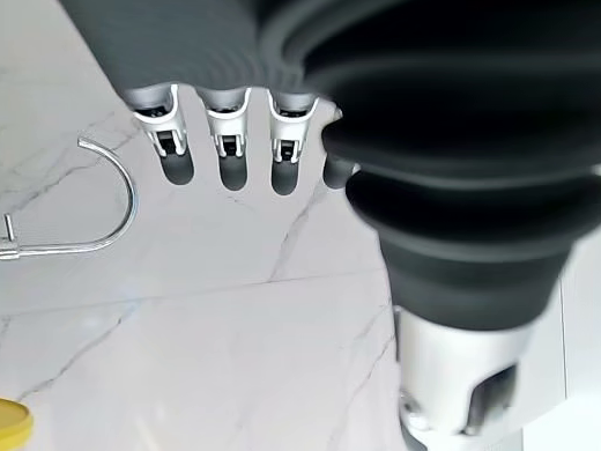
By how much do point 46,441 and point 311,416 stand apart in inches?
26.49

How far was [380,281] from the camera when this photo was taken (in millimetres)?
1212

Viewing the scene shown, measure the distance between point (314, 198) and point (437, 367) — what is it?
40.18 inches

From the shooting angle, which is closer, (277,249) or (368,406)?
(277,249)

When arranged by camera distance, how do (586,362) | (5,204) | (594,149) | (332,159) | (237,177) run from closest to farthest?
1. (594,149)
2. (332,159)
3. (237,177)
4. (5,204)
5. (586,362)

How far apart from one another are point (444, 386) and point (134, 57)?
0.379ft

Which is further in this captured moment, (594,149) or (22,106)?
(22,106)

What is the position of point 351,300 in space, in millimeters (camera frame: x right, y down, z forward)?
(164, 243, 1143)

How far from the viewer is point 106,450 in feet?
2.50

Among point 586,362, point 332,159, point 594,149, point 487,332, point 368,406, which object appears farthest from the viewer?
point 586,362

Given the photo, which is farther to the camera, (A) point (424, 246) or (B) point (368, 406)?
(B) point (368, 406)

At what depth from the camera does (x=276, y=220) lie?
103.6cm

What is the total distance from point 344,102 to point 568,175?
0.04 m

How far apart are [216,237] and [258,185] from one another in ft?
0.64

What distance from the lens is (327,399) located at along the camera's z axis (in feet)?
3.48

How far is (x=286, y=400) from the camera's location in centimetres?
99.1

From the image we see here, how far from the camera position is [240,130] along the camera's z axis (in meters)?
0.14

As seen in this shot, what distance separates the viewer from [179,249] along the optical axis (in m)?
0.90

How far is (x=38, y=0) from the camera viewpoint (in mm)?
812

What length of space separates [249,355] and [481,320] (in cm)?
95.1

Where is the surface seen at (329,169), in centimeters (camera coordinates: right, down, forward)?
(1.1, -2.2, 14.2)

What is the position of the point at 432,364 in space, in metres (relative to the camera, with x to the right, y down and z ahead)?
(0.037, 0.039, 0.097)

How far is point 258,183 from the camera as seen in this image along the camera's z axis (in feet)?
3.36
